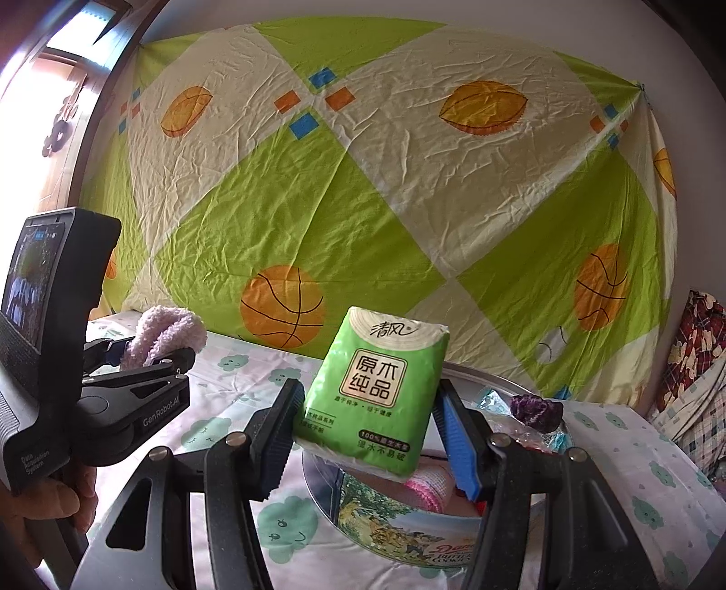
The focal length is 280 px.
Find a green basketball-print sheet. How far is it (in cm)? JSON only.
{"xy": [288, 173], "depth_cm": 37.6}
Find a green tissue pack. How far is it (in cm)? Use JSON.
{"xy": [364, 415], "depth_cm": 9.5}
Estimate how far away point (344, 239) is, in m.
0.388
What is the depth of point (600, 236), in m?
0.350
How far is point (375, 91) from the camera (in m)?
0.335
